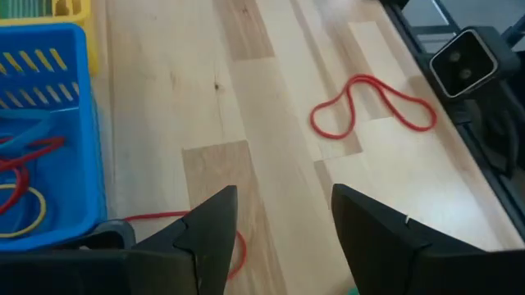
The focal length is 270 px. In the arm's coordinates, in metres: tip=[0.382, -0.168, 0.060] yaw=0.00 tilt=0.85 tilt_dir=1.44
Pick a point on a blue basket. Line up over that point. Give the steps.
Blue basket: pixel (44, 74)
Where the gripper would land: (265, 229)
Error right in the picture ≈ -0.136 m
Error up in the picture ≈ 0.078 m
Picture right, in the arm's axes = (cos(yaw), sin(yaw)) = (cos(0.00), sin(0.00)) = (1.000, 0.000)
Picture up, in the arm's axes = (-sin(yaw), cos(yaw)) = (0.000, 1.000)
Move = error right * picture right + error up * picture up = -0.136 * (1.000, 0.000) + 0.078 * (0.000, 1.000) = (-0.136, 0.078) m
Target = tip + move = (0.382, -0.168) + (-0.136, 0.078) = (0.246, -0.090) m
Distance to move = sqrt((-0.136)^2 + 0.078^2) = 0.157 m
Lined up already (within 0.02 m)? 0.157 >= 0.02, so no
